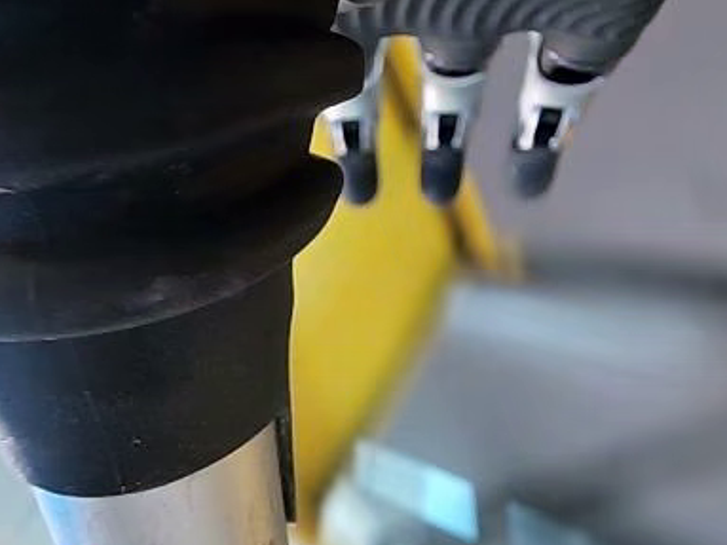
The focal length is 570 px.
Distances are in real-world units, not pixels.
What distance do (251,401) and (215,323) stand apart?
0.59 inches

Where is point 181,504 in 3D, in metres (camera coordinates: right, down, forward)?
(-0.024, 0.031, 0.077)

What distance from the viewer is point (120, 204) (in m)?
0.056

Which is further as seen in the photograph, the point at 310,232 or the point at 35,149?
the point at 310,232

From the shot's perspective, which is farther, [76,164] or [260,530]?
[260,530]

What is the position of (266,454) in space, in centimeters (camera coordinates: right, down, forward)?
(-1.4, 2.7, 8.4)

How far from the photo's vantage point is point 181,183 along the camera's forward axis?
0.057 meters

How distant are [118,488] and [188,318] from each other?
2.6cm

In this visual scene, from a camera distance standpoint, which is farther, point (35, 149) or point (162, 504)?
point (162, 504)

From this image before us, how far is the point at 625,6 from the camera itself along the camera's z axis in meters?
0.084

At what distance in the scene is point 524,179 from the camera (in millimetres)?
191

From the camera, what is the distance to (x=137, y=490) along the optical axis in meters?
0.074

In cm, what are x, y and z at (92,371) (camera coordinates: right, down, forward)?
(-3.0, 1.1, 6.4)

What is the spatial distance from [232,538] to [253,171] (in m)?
0.054

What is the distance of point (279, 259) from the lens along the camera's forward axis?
6.6cm

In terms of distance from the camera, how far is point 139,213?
57 millimetres

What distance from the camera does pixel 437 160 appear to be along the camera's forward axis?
0.188 meters

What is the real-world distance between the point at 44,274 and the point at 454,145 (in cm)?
14.4

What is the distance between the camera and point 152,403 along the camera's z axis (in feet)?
0.225

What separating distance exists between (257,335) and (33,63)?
0.039 m
